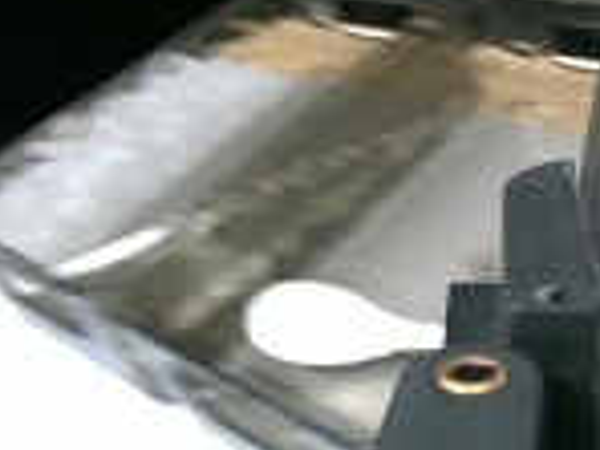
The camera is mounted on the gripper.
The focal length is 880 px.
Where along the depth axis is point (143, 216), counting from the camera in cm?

Around 55.7 centimetres

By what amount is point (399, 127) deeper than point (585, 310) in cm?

Around 40.3 centimetres

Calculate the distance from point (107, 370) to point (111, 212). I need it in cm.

Around 11.8 centimetres

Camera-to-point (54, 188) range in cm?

Around 52.8 centimetres

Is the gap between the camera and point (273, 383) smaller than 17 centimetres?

Nope

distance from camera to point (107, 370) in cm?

Around 46.6 centimetres

